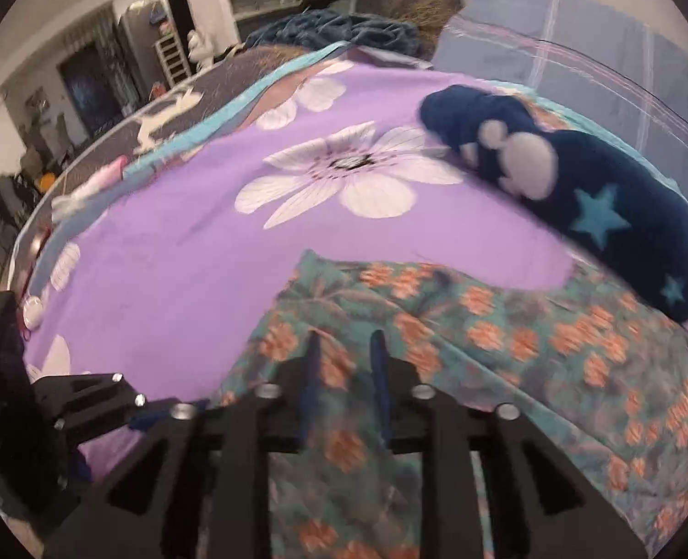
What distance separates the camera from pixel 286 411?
7.7cm

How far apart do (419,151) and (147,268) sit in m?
0.329

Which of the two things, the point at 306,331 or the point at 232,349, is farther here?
the point at 232,349

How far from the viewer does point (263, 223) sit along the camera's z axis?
249 mm

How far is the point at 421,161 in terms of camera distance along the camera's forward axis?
0.280m

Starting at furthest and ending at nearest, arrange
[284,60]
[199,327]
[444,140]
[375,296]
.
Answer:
[284,60], [444,140], [199,327], [375,296]

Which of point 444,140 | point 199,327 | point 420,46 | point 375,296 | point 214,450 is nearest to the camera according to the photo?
point 214,450

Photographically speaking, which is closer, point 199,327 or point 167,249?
point 199,327

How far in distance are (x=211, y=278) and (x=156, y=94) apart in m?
4.147

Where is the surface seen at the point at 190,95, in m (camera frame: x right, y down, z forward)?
(-0.371, -0.433, 0.491)

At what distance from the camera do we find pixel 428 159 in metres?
0.285

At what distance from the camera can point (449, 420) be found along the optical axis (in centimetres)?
6.6

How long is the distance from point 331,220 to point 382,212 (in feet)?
0.137

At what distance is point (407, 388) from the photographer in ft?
0.283

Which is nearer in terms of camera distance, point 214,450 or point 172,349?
point 214,450

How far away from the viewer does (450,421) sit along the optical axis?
0.218 feet

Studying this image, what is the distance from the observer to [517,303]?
0.142 meters

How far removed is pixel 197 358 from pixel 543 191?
0.300 m

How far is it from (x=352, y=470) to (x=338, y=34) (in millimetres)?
948

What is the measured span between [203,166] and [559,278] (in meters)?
0.420

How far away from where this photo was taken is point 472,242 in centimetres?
19.0

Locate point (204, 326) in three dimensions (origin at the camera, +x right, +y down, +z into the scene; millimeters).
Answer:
(-100, 34, 182)

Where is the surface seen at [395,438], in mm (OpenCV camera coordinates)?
(14, 43, 67)
